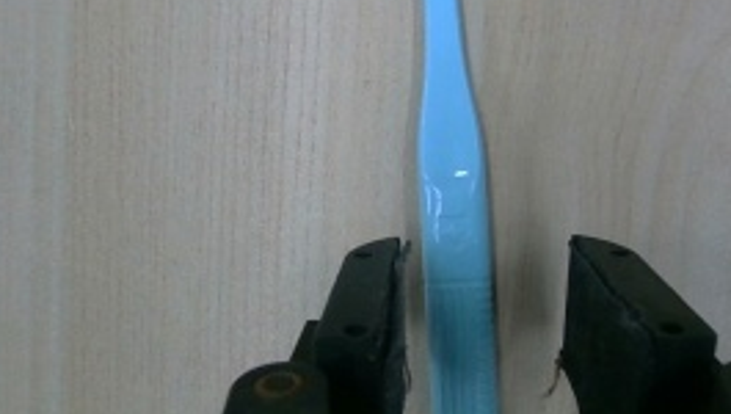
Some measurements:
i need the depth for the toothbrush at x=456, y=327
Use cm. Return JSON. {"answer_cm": 11.5}
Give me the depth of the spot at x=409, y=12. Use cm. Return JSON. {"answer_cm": 11.7}
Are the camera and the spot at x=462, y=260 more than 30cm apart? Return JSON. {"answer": false}
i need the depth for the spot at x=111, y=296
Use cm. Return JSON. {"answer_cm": 12.8}
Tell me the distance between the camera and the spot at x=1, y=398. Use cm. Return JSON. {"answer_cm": 13.3}
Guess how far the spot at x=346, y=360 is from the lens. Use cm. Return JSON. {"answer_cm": 6.8}
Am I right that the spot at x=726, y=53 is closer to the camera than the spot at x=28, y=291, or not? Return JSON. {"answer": true}
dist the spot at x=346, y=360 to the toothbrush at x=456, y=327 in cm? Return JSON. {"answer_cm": 5.1}
